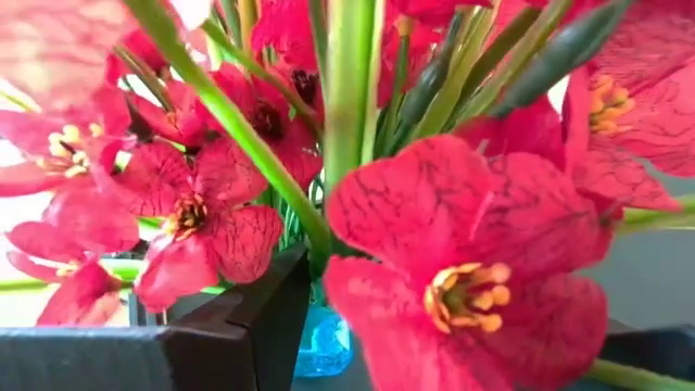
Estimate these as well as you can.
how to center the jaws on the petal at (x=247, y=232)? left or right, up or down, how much left: 0.03 m, up: 0.02 m
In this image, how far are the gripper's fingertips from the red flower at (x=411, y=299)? approximately 0.05 m
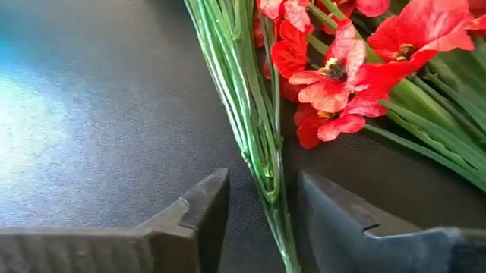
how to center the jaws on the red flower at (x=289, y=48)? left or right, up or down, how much right: 0.01 m, up: 0.06 m
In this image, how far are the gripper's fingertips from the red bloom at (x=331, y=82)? approximately 0.05 m
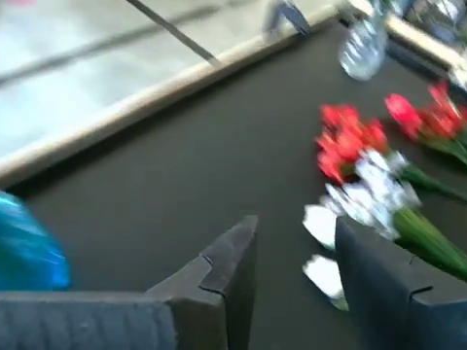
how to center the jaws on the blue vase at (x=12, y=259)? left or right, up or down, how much left: 0.20 m, down: 0.08 m
